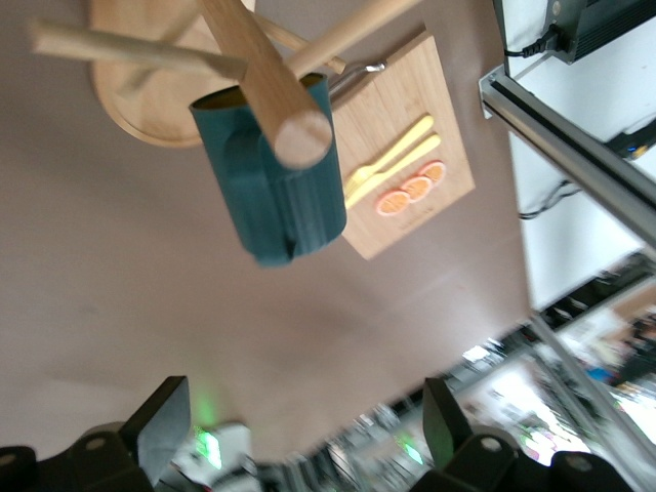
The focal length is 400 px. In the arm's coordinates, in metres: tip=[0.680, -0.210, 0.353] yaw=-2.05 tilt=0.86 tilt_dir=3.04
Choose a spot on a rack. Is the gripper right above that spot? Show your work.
Rack: at (270, 82)
Going straight down, the gripper lands at: (243, 242)
Offset right in the picture ≈ 0.027 m
Offset up in the picture ≈ 0.086 m
Picture right, in the arm's axes = (cos(yaw), sin(yaw)) = (cos(-2.05), sin(-2.05)) = (-0.461, -0.887)
Picture up, in the arm's axes = (-sin(yaw), cos(yaw)) = (0.887, -0.461)
Move = offset right * picture right + offset up * picture up = 0.027 * (-0.461, -0.887) + 0.086 * (0.887, -0.461) = (0.064, -0.064) m
Target = tip + move = (0.680, -0.210) + (0.064, -0.064) = (0.744, -0.274) m
Distance to move = sqrt(0.064^2 + (-0.064)^2) = 0.091 m
Lined up (within 0.02 m)? 0.091 >= 0.02, so no
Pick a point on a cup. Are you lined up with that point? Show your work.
Cup: at (273, 185)
Going straight down, the gripper lands at: (243, 242)
Offset right in the picture ≈ 0.020 m
Offset up in the picture ≈ 0.040 m
Picture right, in the arm's axes = (cos(yaw), sin(yaw)) = (cos(-2.05), sin(-2.05)) = (-0.461, -0.887)
Picture up, in the arm's axes = (-sin(yaw), cos(yaw)) = (0.887, -0.461)
Move = offset right * picture right + offset up * picture up = 0.020 * (-0.461, -0.887) + 0.040 * (0.887, -0.461) = (0.026, -0.036) m
Target = tip + move = (0.680, -0.210) + (0.026, -0.036) = (0.706, -0.246) m
Distance to move = sqrt(0.026^2 + (-0.036)^2) = 0.044 m
Lined up (within 0.02 m)? 0.044 >= 0.02, so no
